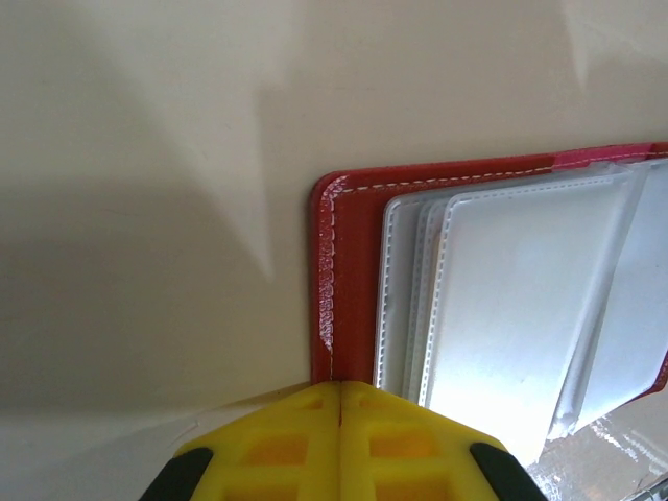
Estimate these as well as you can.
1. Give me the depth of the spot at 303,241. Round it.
0.08 m
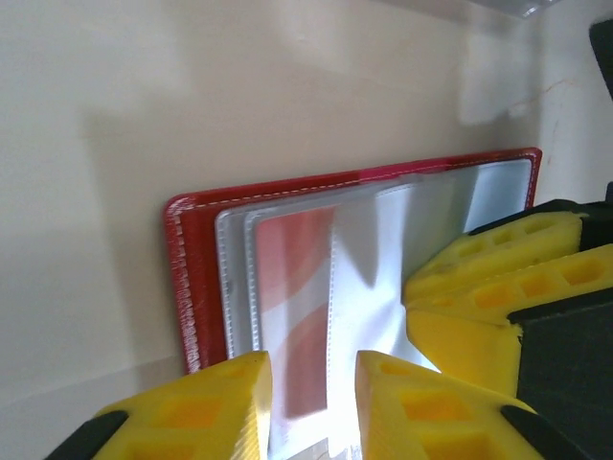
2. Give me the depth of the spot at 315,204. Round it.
0.11 m
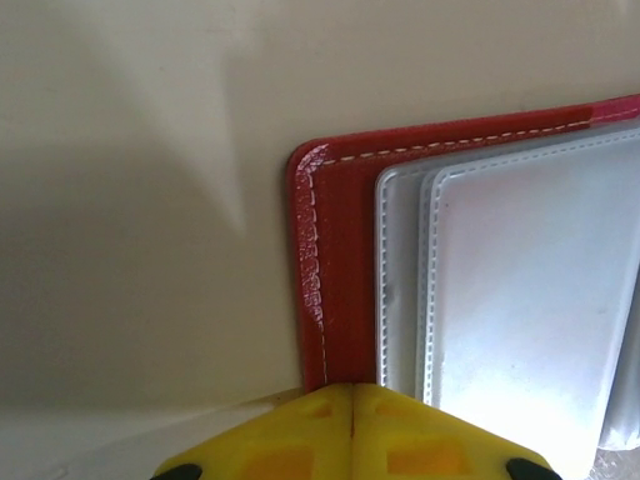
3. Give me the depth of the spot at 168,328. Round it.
0.08 m
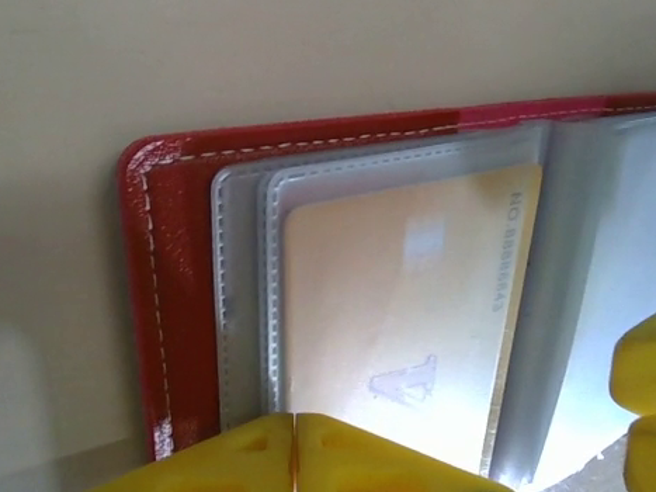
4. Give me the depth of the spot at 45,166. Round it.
0.07 m
